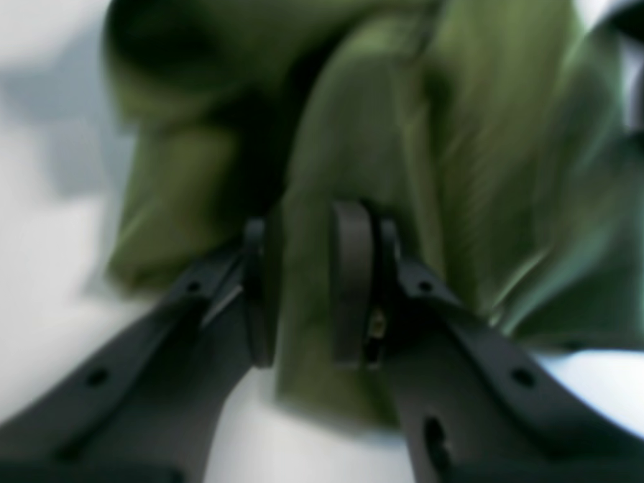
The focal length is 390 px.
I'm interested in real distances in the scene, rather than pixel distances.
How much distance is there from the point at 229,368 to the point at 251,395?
1.53 inches

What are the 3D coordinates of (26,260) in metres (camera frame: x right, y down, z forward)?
(-0.094, 0.006, 0.122)

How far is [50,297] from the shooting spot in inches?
4.71

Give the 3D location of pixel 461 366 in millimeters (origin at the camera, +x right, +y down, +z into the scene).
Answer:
(23, 21, 66)

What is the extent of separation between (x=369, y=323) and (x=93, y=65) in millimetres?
145

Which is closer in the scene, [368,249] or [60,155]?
[368,249]

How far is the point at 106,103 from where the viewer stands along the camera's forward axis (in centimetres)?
14.6

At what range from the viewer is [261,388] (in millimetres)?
122

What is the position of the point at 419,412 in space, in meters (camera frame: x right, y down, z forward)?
(0.020, 0.036, 0.082)

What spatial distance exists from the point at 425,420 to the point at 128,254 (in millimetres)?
93

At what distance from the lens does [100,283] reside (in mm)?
124

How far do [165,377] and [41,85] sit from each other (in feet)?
0.450

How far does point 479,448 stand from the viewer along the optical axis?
0.200 ft

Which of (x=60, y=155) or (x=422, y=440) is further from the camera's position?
(x=60, y=155)

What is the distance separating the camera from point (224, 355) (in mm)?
85

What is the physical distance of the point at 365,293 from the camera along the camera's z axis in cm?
8.9

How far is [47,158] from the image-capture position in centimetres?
13.4

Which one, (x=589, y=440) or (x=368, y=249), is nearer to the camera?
(x=589, y=440)

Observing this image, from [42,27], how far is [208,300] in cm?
14.7

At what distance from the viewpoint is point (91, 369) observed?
62 millimetres

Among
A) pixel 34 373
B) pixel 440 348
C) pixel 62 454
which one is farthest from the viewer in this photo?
pixel 34 373

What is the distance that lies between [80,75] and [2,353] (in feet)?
0.337

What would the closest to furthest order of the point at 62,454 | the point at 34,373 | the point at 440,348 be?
the point at 62,454
the point at 440,348
the point at 34,373
